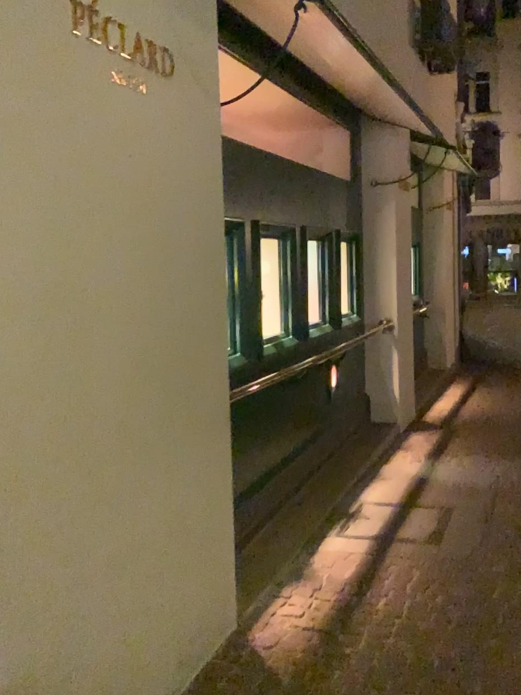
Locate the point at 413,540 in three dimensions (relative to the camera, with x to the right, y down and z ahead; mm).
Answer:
(806, 1011, 4745)

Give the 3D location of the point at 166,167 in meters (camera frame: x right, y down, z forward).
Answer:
(-0.33, -0.63, 3.15)

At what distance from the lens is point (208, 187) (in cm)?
352

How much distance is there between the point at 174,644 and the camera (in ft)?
10.5

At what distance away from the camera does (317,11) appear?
409 cm

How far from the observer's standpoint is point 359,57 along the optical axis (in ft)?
15.1

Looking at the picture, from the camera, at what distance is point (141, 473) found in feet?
9.64

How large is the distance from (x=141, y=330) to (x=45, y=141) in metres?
0.78

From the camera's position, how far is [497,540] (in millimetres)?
4745

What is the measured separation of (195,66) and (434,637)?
2473 mm

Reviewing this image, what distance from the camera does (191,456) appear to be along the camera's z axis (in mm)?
3379

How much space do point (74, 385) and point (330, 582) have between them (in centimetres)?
215

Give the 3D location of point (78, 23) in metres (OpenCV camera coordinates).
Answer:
(-0.51, -0.91, 2.51)

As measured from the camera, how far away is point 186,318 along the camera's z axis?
3369 millimetres

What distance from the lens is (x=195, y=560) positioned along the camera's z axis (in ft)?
11.3

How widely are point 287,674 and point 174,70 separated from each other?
2244mm
